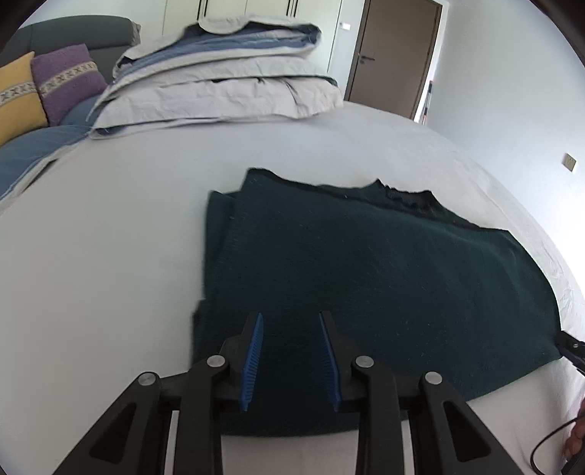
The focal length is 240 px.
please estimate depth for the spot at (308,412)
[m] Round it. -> 0.11
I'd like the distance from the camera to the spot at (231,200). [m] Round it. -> 0.24
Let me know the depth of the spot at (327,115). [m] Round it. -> 0.69
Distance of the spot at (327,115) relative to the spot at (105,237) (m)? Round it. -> 0.71
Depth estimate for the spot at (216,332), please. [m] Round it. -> 0.14
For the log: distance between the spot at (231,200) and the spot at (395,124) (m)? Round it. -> 0.88
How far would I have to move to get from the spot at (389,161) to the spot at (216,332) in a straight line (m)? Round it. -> 0.46
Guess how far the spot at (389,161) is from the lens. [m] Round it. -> 0.45
